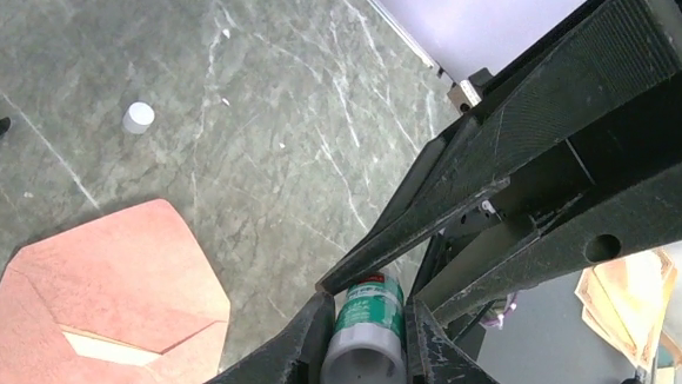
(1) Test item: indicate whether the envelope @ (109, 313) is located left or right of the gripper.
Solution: I'd say left.
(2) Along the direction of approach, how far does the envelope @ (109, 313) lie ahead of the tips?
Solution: Something like 12.1 cm.
